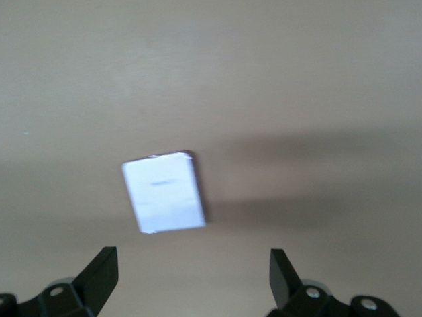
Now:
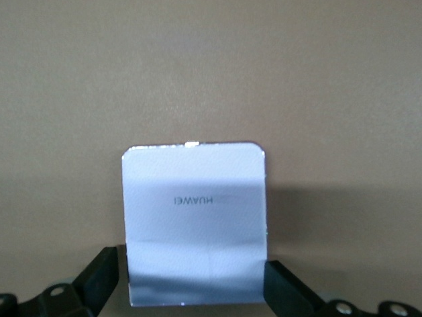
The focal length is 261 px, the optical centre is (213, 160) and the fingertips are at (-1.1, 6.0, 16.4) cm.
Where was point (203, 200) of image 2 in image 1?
[164, 183]
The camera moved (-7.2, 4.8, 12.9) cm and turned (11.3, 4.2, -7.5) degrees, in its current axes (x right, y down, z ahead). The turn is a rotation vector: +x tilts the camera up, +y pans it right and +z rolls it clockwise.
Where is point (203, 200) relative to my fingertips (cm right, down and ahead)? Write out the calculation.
Match in image 1: (164, 183)
Lens distortion: small
Corrected for the turn = (164, 183) rotated by (-11.3, -4.2, 7.5) degrees = (136, 229)
Shift in x = 136 - 203 = -67 px
Pixels from centre = 136 - 213 = -77 px
Depth = (focal length · move right - pixels from centre · move ahead) / shift = (261 · (-7.2) - (-77) · 12.9) / (-67) = (-1879.2 - (-993.3)) / (-67) = -885.9 / (-67) = 13.2 cm
Right of the camera = (x - centre x) · depth / focal length = (203 - 213) · 13.2 / 261 = -0.5 cm
Down from the camera = (y - centre y) · depth / focal length = (200 - 160) · 13.2 / 261 = 2.0 cm
Offset = (right, down, depth) - fingertips = (-0.5, 2.0, 13.2) - (-1.1, 6.0, 16.4) = (0.6, -4.0, -3.2) cm
If I closed now, would that point be between the fingertips? no
